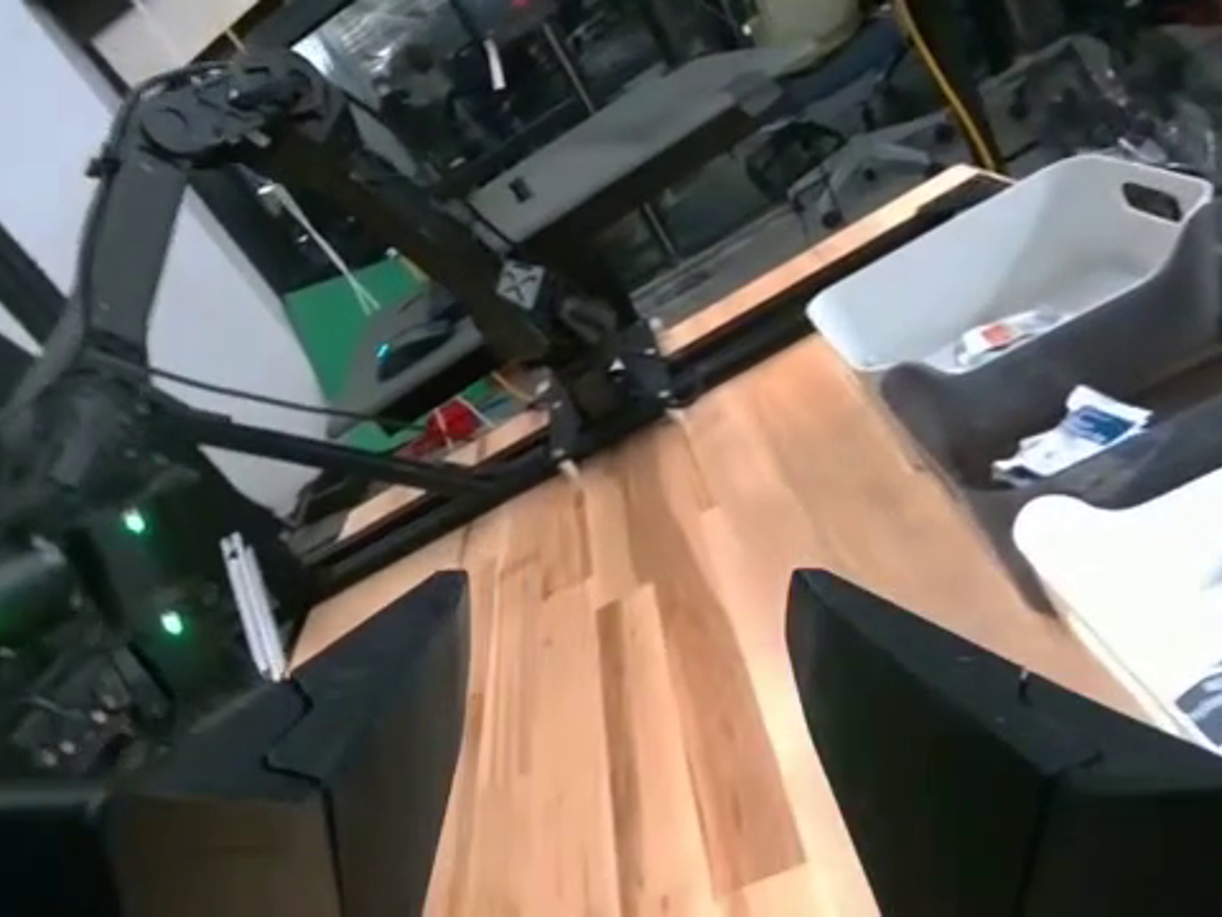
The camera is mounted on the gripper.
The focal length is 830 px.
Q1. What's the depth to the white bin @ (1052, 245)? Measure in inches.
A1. 21.2 in

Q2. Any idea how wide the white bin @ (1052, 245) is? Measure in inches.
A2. 3.2 in

